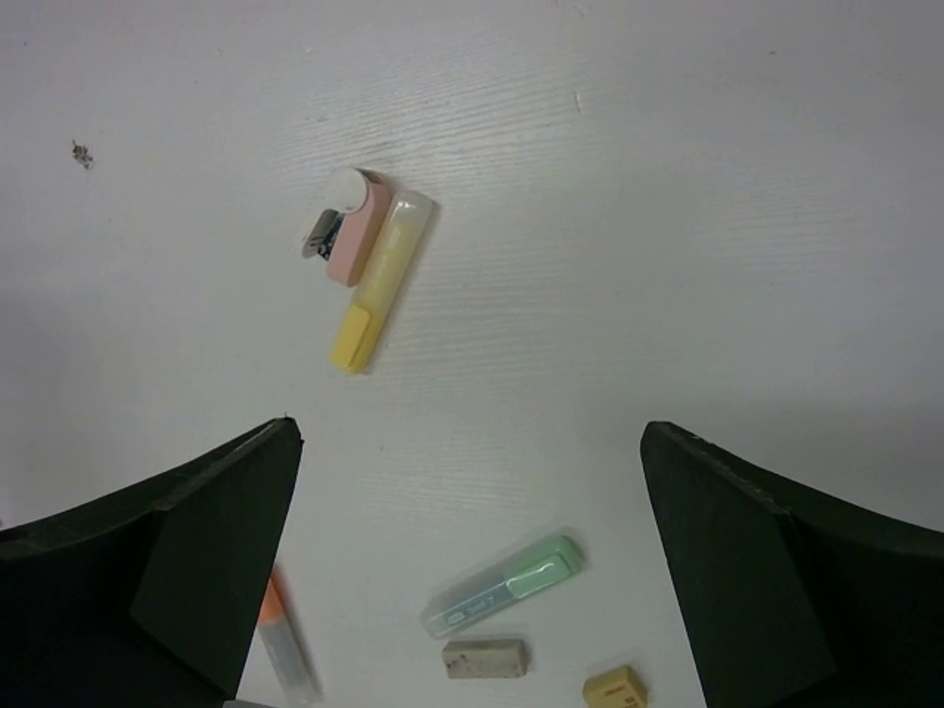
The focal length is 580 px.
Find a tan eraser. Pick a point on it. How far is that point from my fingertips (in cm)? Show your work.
Where the fingertips would meet: pixel (466, 433), depth: about 14.9 cm
Tan eraser: pixel (614, 686), depth: about 34.5 cm
Ahead = object depth - fingertip depth = 34.5 - 14.9 = 19.6 cm
Right of the fingertips: about 8.9 cm
Down from the fingertips: about 18.0 cm
Distance = sqrt(ahead^2 + right^2 + down^2) = sqrt(19.6^2 + 8.9^2 + 18.0^2) = 28.1 cm
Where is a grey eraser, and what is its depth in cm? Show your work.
Location: (486, 658)
Edges: (443, 661), (529, 657)
Apparent size = sqrt((529 - 443)^2 + (661 - 657)^2) = 86 px
True size: about 5.7 cm
Distance = focal length * true size / apparent size = 580 * 5.7 / 86 = 38.4 cm
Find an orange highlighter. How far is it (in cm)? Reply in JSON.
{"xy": [285, 637], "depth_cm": 42.4}
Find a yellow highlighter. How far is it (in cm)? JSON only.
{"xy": [381, 298], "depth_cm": 34.4}
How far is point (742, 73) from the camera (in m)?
0.272
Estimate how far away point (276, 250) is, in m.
0.375
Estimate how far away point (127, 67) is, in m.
0.386
